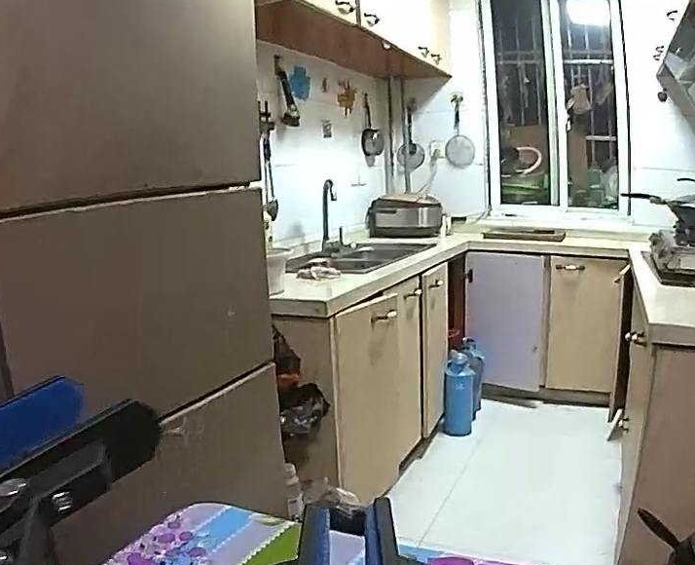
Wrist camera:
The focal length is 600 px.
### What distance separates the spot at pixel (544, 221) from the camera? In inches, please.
122.5 inches

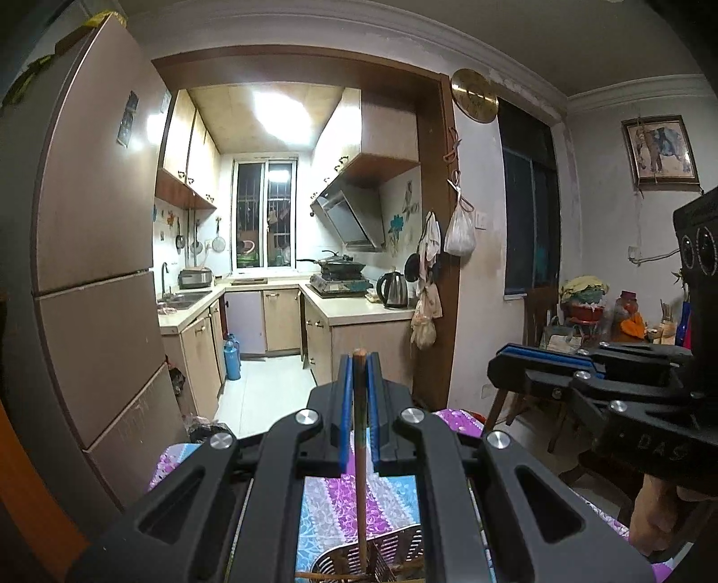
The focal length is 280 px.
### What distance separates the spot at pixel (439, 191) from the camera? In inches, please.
51.3 inches

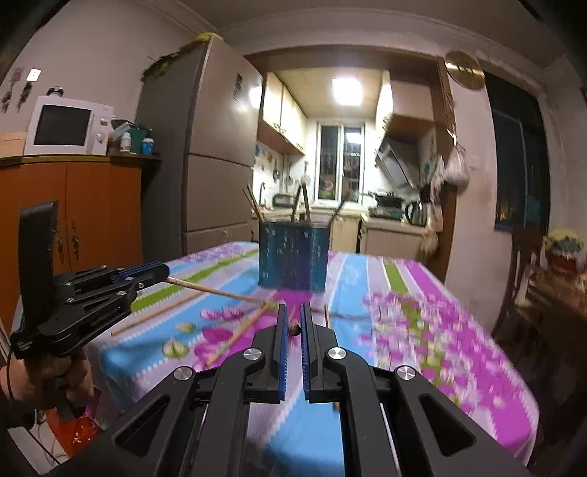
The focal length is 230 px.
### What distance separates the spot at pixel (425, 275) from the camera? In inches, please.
23.6 inches

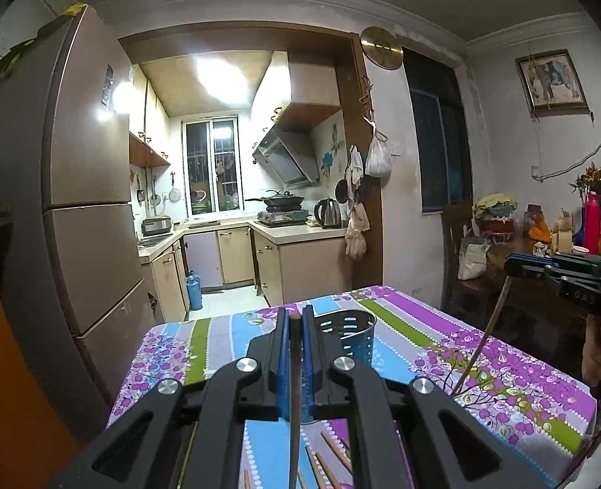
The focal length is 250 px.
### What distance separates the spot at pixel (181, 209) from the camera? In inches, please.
121.6 inches

